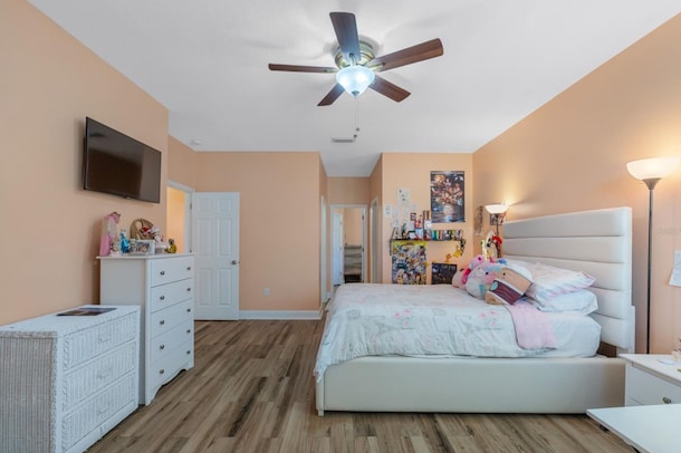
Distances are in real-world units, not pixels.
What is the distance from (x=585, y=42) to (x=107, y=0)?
10.3 ft

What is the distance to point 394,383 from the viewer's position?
209 centimetres

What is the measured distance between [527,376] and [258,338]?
9.68 ft

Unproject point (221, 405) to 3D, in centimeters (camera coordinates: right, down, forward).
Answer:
(-92, 139, 223)

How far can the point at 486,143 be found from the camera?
13.8 ft

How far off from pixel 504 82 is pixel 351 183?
4.17 meters

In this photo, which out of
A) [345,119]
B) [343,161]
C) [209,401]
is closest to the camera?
[209,401]

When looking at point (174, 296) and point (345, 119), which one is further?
point (345, 119)

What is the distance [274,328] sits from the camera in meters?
4.18

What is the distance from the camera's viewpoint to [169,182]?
4037mm

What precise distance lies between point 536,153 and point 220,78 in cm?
326

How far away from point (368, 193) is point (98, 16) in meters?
5.14

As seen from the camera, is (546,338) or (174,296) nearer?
(546,338)

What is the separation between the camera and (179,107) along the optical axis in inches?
124

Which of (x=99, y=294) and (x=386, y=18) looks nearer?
(x=386, y=18)

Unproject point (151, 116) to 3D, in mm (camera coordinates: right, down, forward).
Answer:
(-1908, -1105, 2957)

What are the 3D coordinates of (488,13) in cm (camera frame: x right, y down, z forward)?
(91, -131, 183)

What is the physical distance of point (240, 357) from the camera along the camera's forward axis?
3.14 metres

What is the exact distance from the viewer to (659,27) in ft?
6.36

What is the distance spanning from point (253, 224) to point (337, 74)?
319 centimetres

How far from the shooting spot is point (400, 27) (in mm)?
1942

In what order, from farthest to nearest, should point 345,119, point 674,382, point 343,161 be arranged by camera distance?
1. point 343,161
2. point 345,119
3. point 674,382

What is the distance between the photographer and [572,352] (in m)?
2.11
